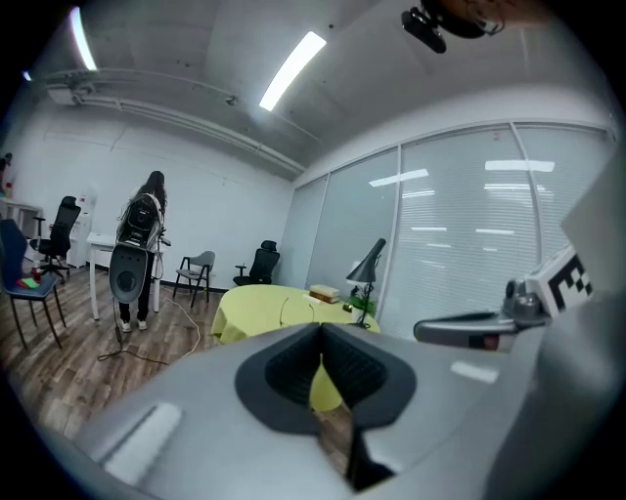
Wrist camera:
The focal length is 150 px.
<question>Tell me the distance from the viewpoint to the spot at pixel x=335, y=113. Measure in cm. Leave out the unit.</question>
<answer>210</answer>
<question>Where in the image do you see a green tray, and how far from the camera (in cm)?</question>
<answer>not visible</answer>
